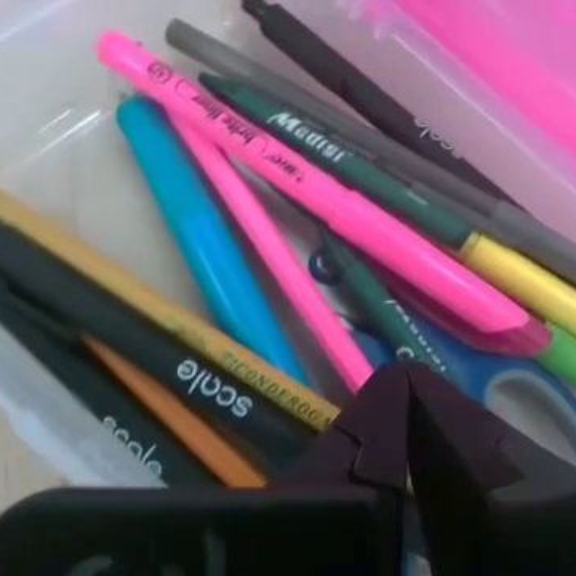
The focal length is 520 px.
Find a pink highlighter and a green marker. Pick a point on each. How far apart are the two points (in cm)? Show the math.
Pink highlighter: pixel (359, 221), depth ≈ 13.6 cm
Green marker: pixel (376, 304), depth ≈ 13.6 cm
Difference across the image ≈ 2.2 cm
Depth difference = 13.6 - 13.6 = 0.0 cm
Total distance = √(difference across the image² + depth difference²) = √(2.2² + 0.0²) = 2.2 cm
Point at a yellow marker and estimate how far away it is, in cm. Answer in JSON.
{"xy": [516, 274], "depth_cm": 13.8}
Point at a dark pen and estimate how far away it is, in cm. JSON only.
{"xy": [260, 429], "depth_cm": 11.9}
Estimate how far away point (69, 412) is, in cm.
12.7
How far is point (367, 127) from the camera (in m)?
0.148
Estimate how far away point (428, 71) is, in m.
0.186
